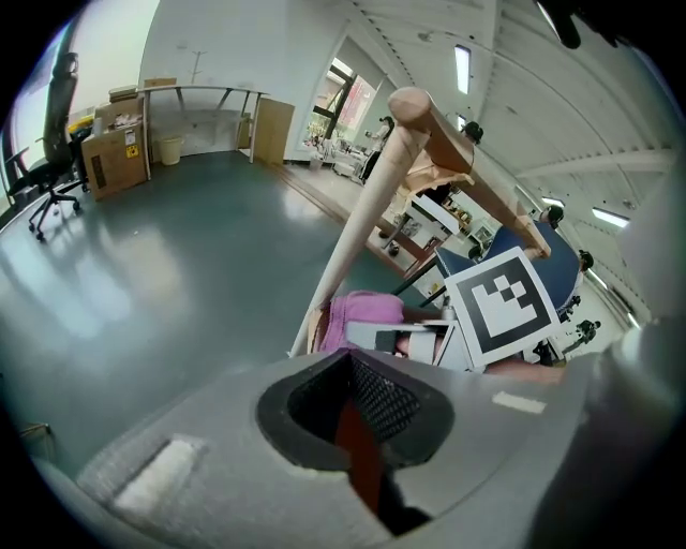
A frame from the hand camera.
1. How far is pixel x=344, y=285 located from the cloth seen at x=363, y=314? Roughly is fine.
Straight line: 65 cm.
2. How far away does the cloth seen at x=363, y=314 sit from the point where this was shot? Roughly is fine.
Around 19 cm.
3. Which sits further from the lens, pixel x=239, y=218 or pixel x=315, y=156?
It's pixel x=315, y=156.
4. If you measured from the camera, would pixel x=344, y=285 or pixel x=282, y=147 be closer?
Going with pixel x=344, y=285.
